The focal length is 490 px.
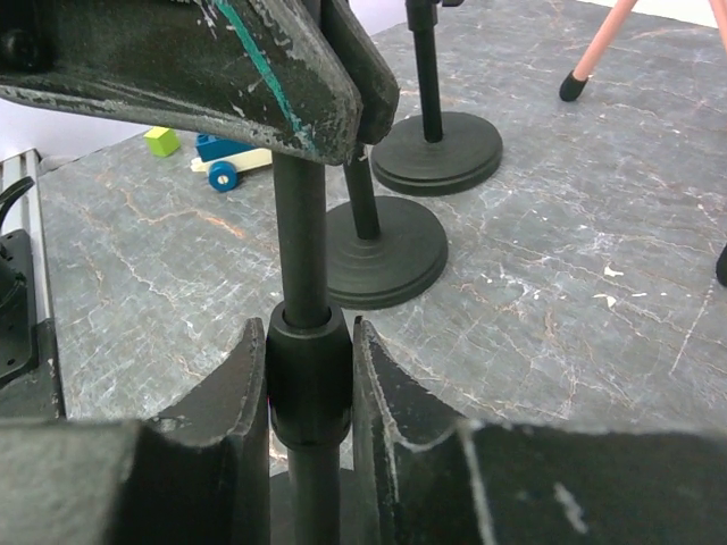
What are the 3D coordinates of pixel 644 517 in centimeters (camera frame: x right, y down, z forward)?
(1.7, 1.5, 3.2)

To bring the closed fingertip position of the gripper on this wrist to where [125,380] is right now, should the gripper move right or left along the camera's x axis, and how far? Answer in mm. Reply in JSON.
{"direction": "left", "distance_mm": 147}

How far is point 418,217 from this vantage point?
0.370 meters

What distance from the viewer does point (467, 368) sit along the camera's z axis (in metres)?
0.292

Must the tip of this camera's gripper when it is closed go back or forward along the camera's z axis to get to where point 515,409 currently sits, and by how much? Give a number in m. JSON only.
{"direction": "forward", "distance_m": 0.121}

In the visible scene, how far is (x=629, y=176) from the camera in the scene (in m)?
0.392

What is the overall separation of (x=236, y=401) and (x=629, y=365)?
0.850 ft

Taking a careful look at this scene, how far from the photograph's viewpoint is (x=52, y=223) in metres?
0.474

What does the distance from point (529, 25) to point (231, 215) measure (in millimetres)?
453

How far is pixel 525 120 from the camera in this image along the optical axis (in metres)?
0.470

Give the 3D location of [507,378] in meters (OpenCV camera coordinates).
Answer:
(0.080, 0.060, 0.283)

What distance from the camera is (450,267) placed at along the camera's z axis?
13.80 inches

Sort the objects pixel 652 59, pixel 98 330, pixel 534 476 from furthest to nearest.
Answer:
1. pixel 652 59
2. pixel 98 330
3. pixel 534 476

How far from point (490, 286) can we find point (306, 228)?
247 millimetres

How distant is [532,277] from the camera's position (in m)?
0.334

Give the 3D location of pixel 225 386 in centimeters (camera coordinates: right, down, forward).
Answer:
(-2.6, 2.2, 9.1)

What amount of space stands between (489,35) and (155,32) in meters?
0.620

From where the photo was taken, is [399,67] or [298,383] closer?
[298,383]

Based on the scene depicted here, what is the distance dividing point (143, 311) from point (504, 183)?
0.998ft

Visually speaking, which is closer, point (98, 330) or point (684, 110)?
point (98, 330)

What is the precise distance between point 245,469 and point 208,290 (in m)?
0.310

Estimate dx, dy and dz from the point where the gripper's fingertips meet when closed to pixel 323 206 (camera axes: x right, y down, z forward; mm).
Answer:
(6, -32, -42)

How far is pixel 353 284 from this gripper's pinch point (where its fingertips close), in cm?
18.7

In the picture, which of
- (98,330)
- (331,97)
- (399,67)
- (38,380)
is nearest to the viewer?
(331,97)

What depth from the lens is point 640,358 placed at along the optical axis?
282 millimetres

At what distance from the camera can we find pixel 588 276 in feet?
1.075

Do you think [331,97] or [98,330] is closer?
[331,97]
